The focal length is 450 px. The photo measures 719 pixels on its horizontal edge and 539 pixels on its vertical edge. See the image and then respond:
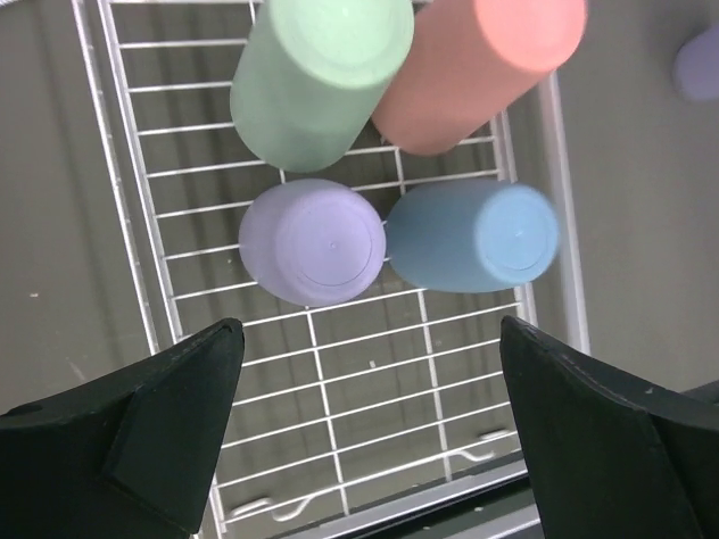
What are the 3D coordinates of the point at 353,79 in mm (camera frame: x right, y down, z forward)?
(-2, -76, 177)

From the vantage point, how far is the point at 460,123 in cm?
26.5

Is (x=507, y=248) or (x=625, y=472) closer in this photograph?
(x=625, y=472)

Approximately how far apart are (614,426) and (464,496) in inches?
14.92

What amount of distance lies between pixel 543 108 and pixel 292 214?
309mm

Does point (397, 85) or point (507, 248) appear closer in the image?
point (507, 248)

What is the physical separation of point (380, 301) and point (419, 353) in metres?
0.058

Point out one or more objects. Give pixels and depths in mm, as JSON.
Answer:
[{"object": "dish rack", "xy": [339, 396], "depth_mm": 364}, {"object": "blue cup", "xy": [474, 237], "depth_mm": 223}, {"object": "lilac cup", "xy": [313, 241], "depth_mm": 196}]

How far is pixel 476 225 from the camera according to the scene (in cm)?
22.3

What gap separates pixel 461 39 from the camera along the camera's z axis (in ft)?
0.666

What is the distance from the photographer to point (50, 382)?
30.8cm

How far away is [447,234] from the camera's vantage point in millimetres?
241

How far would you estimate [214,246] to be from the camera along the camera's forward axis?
33.2cm

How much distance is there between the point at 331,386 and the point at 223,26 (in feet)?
0.937

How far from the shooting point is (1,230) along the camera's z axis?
0.295 m

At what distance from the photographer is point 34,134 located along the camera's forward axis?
297 mm

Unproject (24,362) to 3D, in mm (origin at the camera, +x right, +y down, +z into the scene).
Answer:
(-229, 63, 303)
